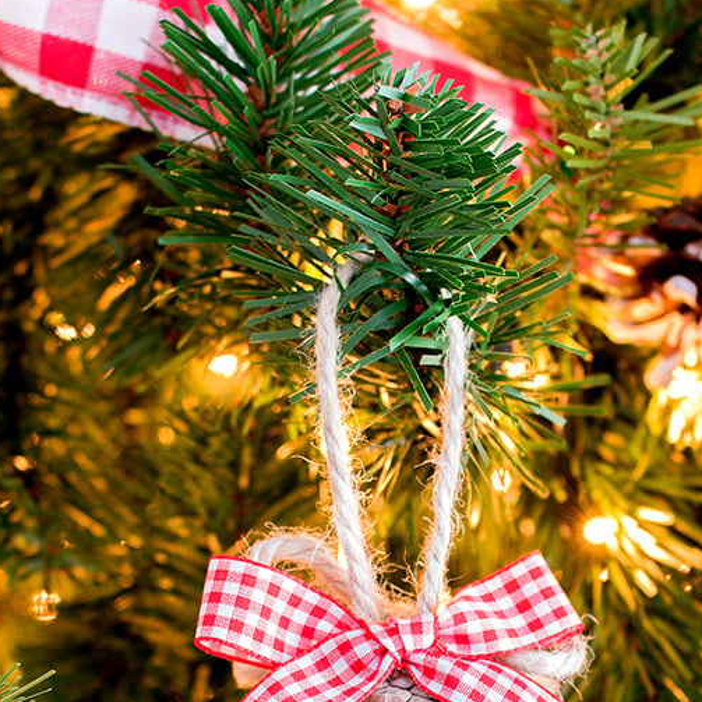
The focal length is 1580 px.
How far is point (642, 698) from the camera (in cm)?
36.2
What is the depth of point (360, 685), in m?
0.281
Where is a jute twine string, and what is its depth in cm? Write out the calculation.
Position in the image: (352, 511)
Endpoints: (320, 292), (522, 673)
Span in pixels = sqrt((522 - 320)^2 + (673 - 292)^2) = 431 px
Real span ≈ 7.7 cm
Distance = focal length * real span / span in pixels = 1580 * 7.7 / 431 = 28.2 cm
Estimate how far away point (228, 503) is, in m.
0.384
